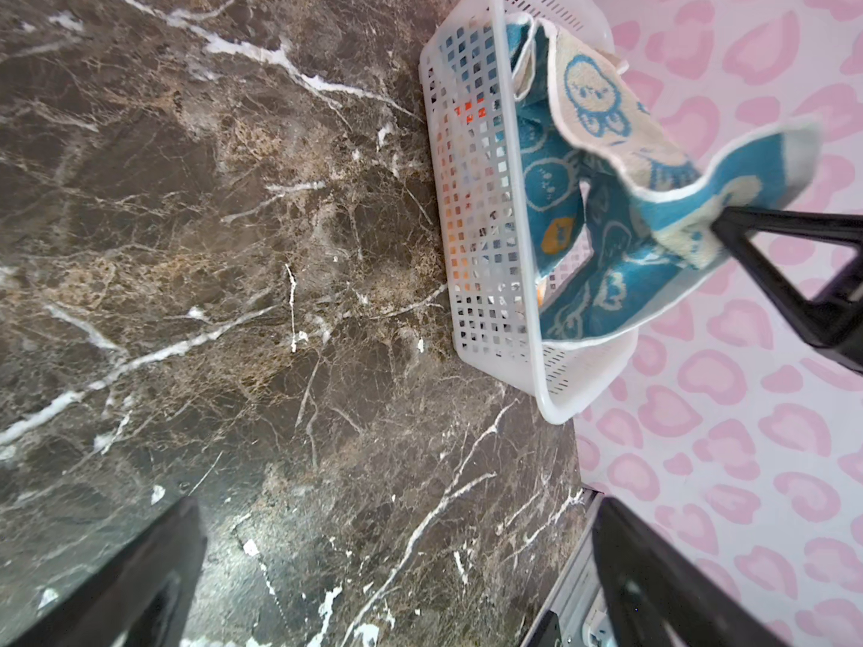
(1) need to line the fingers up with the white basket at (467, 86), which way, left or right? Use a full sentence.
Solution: With respect to the fingers, the white basket at (467, 86) is located on the right.
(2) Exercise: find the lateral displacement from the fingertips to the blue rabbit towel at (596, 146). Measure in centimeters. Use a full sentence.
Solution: Taken left-right from the claw, the blue rabbit towel at (596, 146) is located 13.9 cm to the right.
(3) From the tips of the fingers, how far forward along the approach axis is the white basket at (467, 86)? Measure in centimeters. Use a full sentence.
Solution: The along-axis distance from the fingertips to the white basket at (467, 86) works out to 29.2 cm.
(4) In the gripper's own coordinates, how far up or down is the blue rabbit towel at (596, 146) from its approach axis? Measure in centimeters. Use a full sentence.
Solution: For the arm to point straight at the blue rabbit towel at (596, 146), its up/down shift in the end effector's frame is 4.7 cm up.
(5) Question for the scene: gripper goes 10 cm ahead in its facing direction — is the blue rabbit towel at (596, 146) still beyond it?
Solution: yes
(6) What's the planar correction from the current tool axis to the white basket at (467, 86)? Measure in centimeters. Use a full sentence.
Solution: To line the gripper up with the white basket at (467, 86) in its own frame, it should move 6.2 cm to the right and 7.9 cm up.
